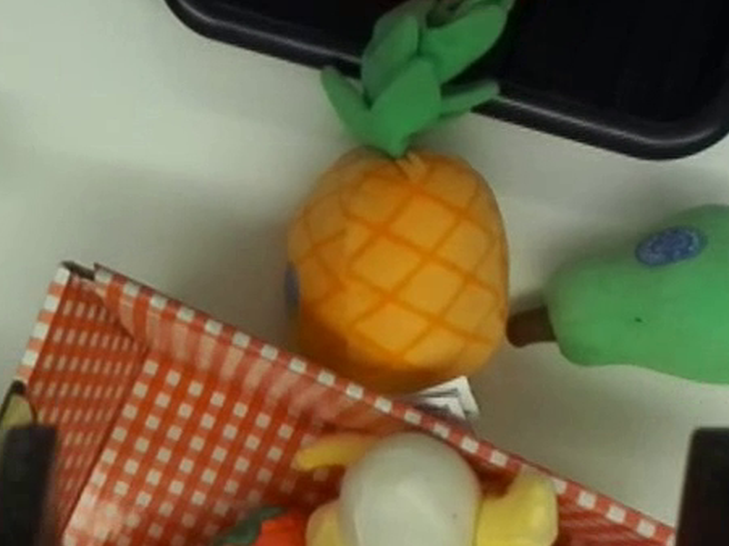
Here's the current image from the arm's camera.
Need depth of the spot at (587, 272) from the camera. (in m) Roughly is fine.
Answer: 0.47 m
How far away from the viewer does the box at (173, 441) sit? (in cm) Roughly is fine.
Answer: 49 cm
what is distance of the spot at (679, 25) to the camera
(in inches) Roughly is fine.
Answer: 20 in
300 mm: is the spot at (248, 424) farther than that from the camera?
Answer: yes
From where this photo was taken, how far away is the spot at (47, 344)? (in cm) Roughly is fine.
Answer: 41 cm
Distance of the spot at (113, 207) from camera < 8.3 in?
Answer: no
